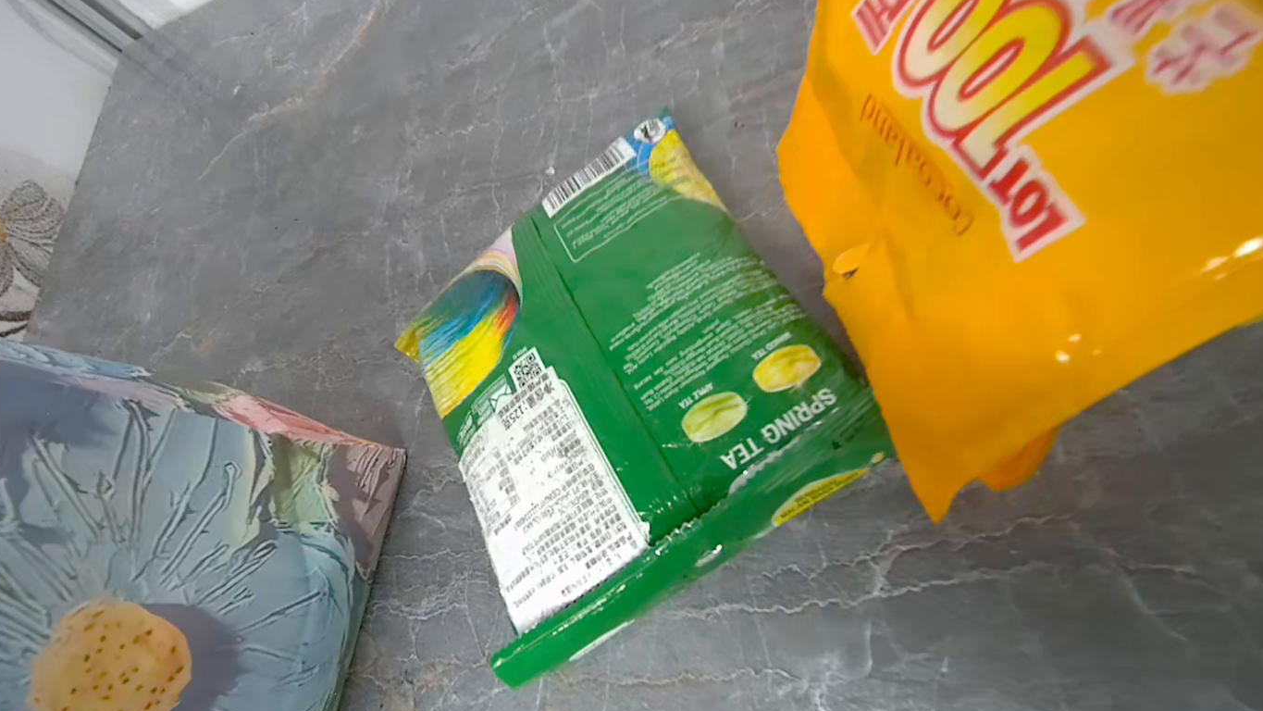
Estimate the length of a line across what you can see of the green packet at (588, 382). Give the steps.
True size ≈ 13.1 cm
Opposite edges: (498, 240), (707, 570)
Apparent size = √((707 − 498)² + (570 − 240)²) = 391 px
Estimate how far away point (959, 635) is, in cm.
16.1
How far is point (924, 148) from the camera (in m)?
0.13
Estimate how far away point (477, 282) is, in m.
0.23
